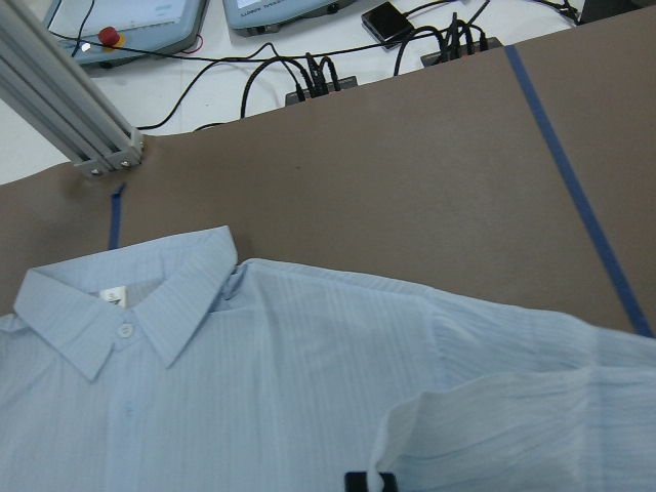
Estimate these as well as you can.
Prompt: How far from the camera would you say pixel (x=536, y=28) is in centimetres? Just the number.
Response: 58.8

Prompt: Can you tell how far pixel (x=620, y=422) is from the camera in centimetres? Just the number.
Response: 27.7

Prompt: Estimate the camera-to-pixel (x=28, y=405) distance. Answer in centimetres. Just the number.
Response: 38.7

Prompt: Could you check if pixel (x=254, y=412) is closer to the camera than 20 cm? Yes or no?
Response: No.

